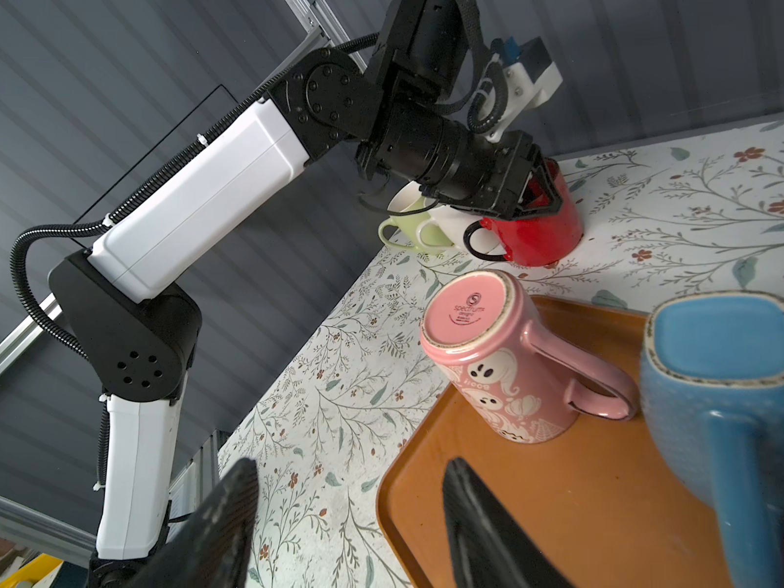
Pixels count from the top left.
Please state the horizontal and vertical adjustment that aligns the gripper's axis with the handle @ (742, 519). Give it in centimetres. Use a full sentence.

The in-plane displacement from the gripper axis to the handle @ (742, 519) amounts to 16.2 cm to the right and 5.3 cm down.

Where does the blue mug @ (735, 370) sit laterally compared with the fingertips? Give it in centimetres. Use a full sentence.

Taken left-right from the claw, the blue mug @ (735, 370) is located 16.4 cm to the right.

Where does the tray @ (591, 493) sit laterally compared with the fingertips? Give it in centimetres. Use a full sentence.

Taken left-right from the claw, the tray @ (591, 493) is located 16.8 cm to the right.

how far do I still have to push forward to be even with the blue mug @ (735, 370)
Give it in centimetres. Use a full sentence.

The fingertips would come level with the blue mug @ (735, 370) after a forward move of 4.6 cm.

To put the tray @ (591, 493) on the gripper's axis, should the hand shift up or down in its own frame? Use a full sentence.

To aim directly at the tray @ (591, 493), the end effector must shift, in its own frame, down.

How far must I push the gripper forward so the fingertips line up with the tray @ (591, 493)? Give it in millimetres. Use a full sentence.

Ignoring sideways offset, the tray @ (591, 493) is ahead of the fingertips along the gripper's axis by 79 mm.

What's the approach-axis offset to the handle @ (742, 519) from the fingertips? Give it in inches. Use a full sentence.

Projected onto the approach axis, the distance from the fingertips to the handle @ (742, 519) comes to 0.7 in.

